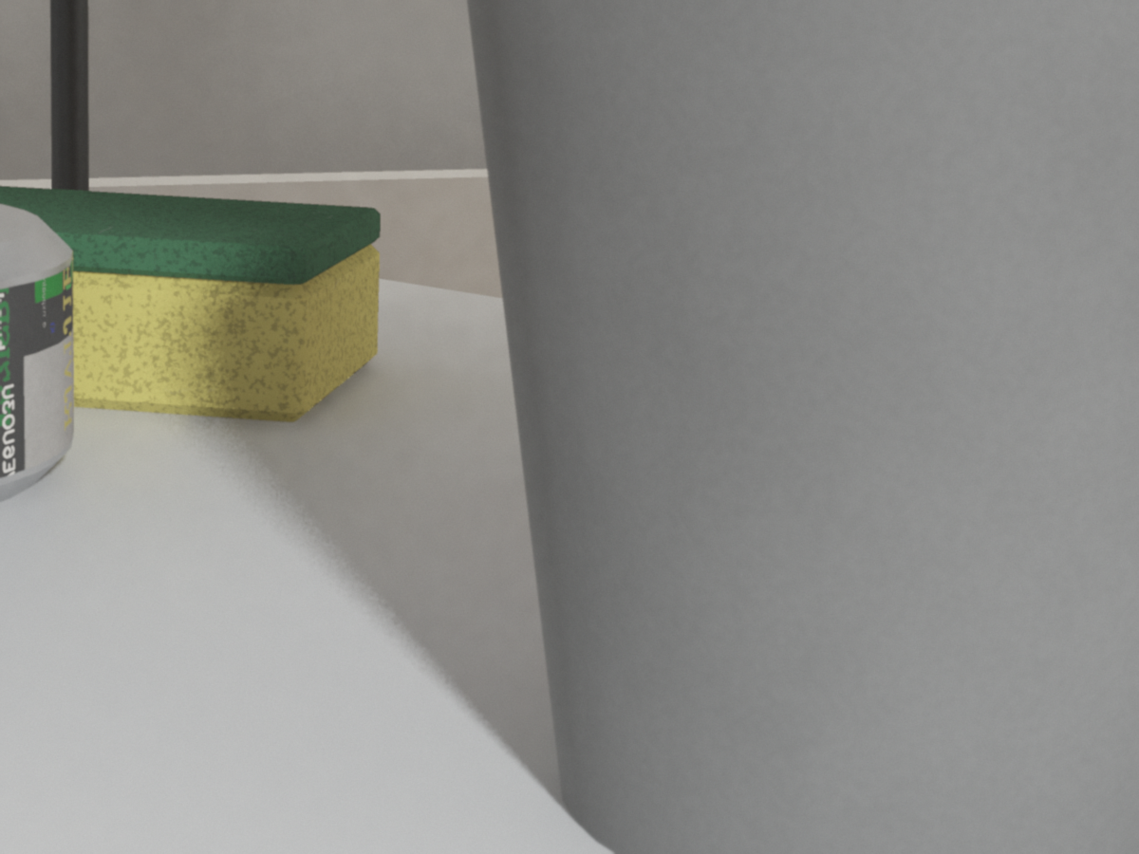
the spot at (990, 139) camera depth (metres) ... 0.160
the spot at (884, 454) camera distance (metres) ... 0.169
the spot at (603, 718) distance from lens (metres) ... 0.192
